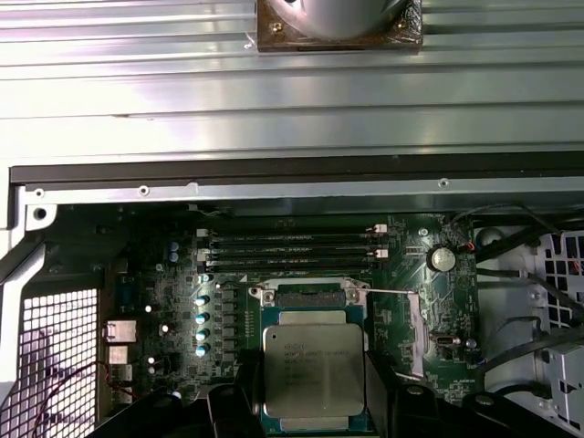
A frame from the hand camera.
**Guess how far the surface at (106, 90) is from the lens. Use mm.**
around 353 millimetres

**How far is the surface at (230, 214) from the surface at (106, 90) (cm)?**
around 18.4 centimetres

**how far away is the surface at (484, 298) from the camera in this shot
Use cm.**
around 31.7 centimetres

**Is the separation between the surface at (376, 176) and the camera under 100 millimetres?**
no

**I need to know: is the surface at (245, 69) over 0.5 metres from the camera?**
no

